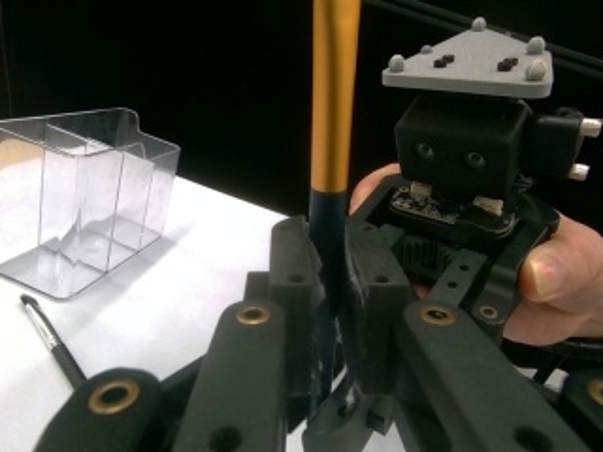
Query: The golden ferrule at column 334, row 104 is how far from point column 104, row 242 in inches? Leave out the unit.
Result: 9.9
Query: Find the distance between point column 40, row 181 and the camera. (in inches) Leave out the unit.
Result: 8.8
Query: If I drew a straight line from point column 140, row 338 to point column 560, row 266, how long would it be in inches? Leave out the unit.
Result: 8.7
Query: Which one is farther, camera-wise: point column 500, row 115 or point column 294, row 322?
Result: point column 500, row 115
Query: I'd like the distance from the camera to the golden ferrule at column 334, row 104. (in inches) Leave out the unit.
Result: 2.6
